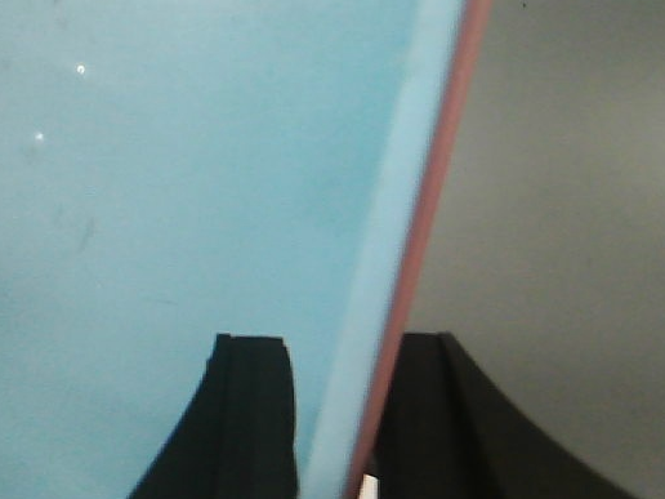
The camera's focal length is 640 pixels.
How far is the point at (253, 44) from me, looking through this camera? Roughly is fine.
The distance between the lens and the point at (253, 44) is 18 cm.
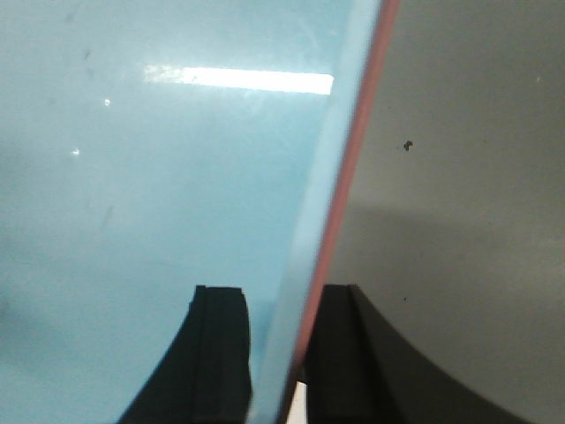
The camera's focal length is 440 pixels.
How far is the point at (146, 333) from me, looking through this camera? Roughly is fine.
The distance between the lens and the point at (146, 333) is 18 cm.
